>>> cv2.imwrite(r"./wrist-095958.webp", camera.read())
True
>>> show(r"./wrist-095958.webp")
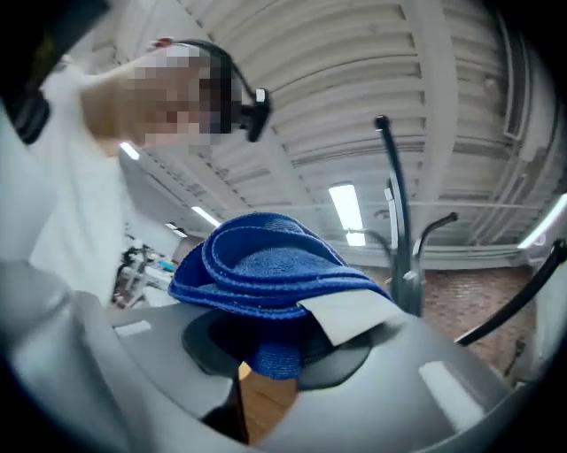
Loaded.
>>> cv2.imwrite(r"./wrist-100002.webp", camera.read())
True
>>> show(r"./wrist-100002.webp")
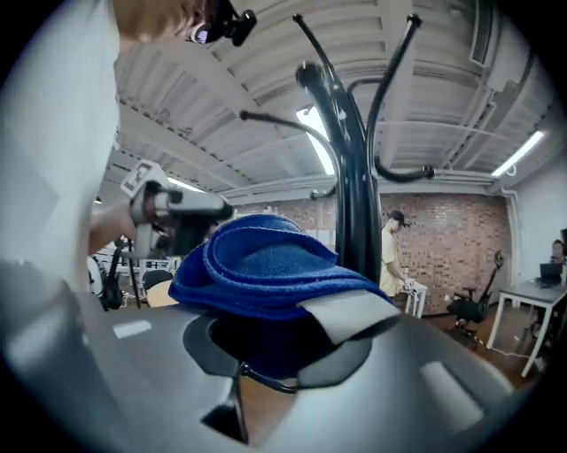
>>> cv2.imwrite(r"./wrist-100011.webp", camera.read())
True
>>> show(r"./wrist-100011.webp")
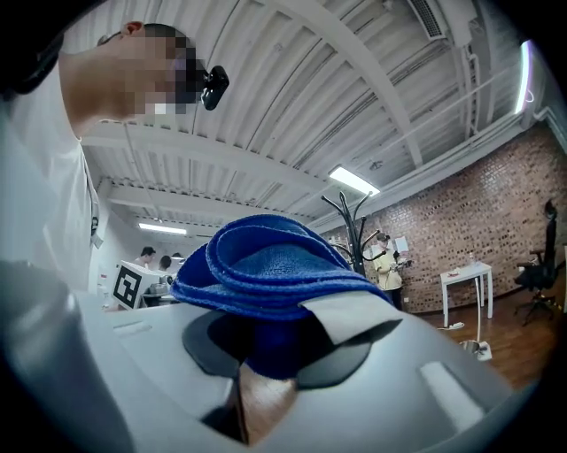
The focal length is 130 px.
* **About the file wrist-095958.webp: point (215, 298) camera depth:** 0.07 metres
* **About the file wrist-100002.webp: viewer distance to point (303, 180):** 2.47 metres
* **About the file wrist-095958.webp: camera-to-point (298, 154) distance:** 1.48 metres
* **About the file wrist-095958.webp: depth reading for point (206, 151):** 1.83 metres
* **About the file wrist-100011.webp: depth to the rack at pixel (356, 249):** 0.58 metres
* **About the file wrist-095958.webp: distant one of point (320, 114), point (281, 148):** point (281, 148)
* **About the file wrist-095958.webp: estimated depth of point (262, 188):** 2.28 metres
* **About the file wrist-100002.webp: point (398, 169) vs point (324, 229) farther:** point (324, 229)
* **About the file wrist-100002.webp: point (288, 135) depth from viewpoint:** 1.84 metres
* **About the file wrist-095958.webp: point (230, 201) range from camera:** 2.63 metres
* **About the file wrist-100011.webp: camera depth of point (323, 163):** 2.00 metres
